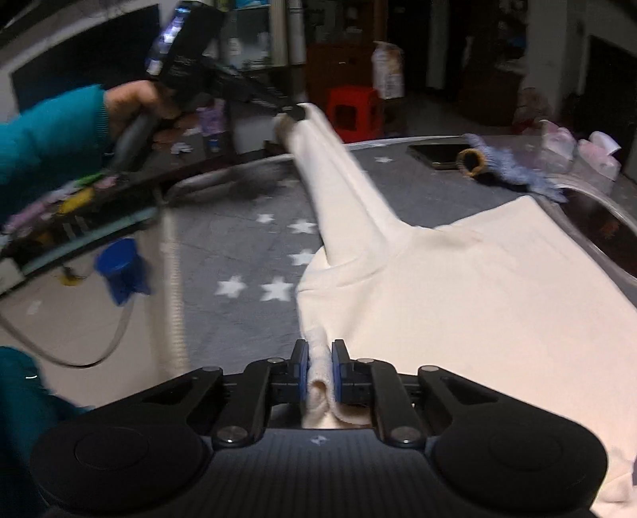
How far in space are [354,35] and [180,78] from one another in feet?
7.746

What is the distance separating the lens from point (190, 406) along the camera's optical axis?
6.2cm

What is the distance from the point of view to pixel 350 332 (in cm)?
16.5

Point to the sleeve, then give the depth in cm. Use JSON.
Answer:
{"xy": [339, 175], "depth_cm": 26.0}

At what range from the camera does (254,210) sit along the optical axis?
302mm

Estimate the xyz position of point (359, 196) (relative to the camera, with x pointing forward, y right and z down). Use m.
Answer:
(0.250, 0.036, -0.069)

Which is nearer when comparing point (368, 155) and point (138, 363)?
point (368, 155)

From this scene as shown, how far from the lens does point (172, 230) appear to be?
284 mm

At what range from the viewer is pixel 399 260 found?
203mm

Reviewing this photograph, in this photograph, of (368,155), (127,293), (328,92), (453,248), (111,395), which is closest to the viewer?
(453,248)

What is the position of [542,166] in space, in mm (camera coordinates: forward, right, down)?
(443, 456, -223)

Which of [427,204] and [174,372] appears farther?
[427,204]

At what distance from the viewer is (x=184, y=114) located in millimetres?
231

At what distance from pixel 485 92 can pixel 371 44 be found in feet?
6.567

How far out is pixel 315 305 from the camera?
18.1 centimetres

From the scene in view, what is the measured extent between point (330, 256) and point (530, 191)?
355 mm

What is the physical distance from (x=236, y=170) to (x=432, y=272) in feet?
0.983

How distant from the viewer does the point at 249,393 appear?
72 millimetres
